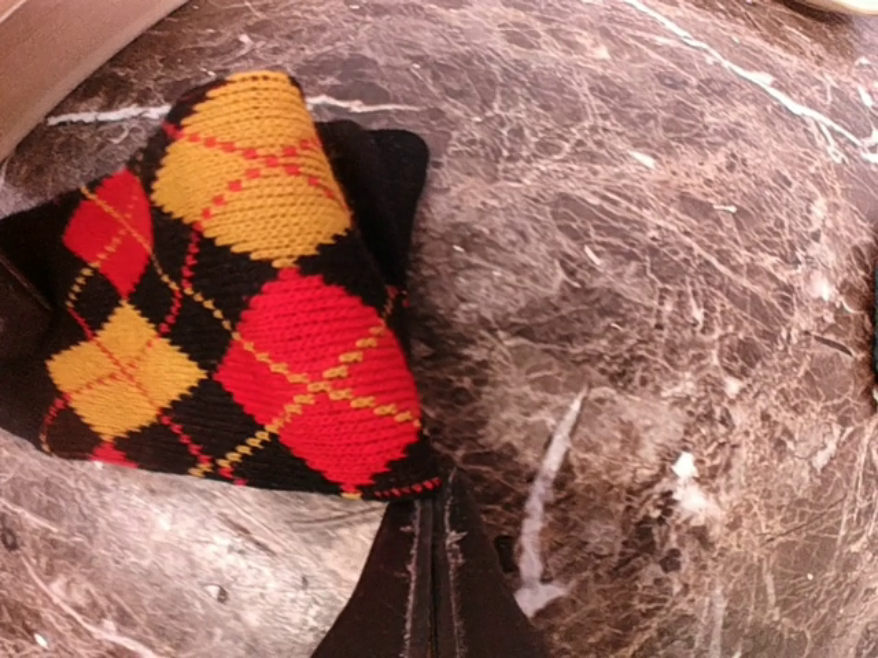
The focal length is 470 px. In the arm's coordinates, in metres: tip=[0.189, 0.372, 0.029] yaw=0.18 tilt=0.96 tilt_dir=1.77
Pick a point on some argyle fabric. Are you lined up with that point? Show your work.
Argyle fabric: at (224, 343)
Where the gripper would land if lowered vertically: (433, 497)
Gap right in the image ≈ -0.037 m
Gap up in the image ≈ 0.025 m
Image right, in the arm's axes = (cos(yaw), sin(yaw)) = (cos(0.18), sin(0.18)) = (0.984, 0.179)
Image up, in the arm's axes = (-sin(yaw), cos(yaw)) = (-0.179, 0.984)
Move = gap right × image right + gap up × image up = -0.037 × (0.984, 0.179) + 0.025 × (-0.179, 0.984) = (-0.041, 0.018) m
New position = tip + move = (0.189, 0.372) + (-0.041, 0.018) = (0.148, 0.390) m
Distance to move = √((-0.041)² + 0.018²) = 0.045 m
Lined up (within 0.02 m)? 0.045 ≥ 0.02, so no
